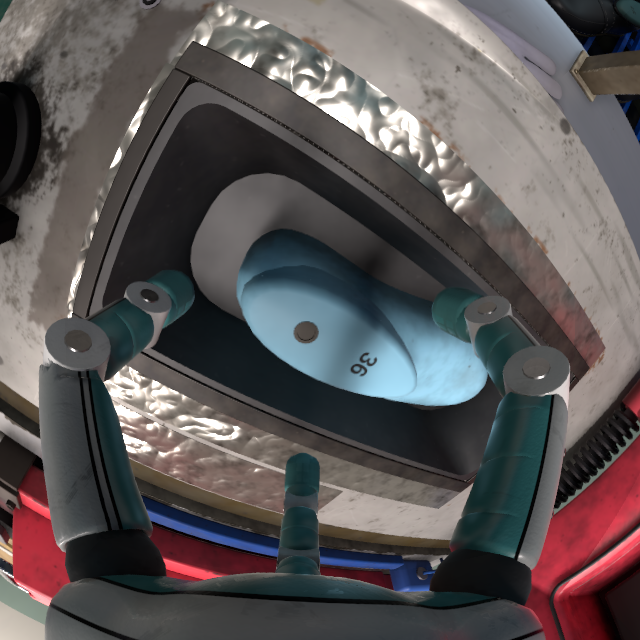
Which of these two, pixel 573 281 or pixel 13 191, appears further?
pixel 573 281

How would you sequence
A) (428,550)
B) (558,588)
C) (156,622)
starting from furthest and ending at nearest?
(428,550)
(558,588)
(156,622)

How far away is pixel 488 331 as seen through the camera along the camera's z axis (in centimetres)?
8.7

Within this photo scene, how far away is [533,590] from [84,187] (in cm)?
50.5

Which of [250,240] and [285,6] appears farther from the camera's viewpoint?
[250,240]

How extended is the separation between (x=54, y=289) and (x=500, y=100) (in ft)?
0.912

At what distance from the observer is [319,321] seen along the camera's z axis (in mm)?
157

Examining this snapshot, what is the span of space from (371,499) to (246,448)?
13.6 cm

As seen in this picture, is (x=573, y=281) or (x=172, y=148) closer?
(x=172, y=148)

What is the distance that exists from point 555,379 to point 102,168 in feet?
0.653

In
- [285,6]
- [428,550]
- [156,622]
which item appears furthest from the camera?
[428,550]

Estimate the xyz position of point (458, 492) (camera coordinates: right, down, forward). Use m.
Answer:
(0.146, 0.181, 0.286)

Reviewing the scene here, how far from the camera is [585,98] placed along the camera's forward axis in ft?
0.677

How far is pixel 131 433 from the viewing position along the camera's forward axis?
8.16 inches

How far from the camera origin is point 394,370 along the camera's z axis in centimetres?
17.5

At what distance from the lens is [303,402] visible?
0.220 meters

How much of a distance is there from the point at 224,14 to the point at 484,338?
17.5cm

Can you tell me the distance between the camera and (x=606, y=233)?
0.544ft

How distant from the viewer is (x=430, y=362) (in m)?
0.208

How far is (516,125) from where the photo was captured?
0.133 metres

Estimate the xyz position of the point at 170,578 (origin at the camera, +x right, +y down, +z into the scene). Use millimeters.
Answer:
(-23, 40, 35)

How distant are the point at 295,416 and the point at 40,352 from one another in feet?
0.626

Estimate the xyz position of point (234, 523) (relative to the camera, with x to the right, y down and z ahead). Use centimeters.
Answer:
(-8.8, 20.9, 28.0)
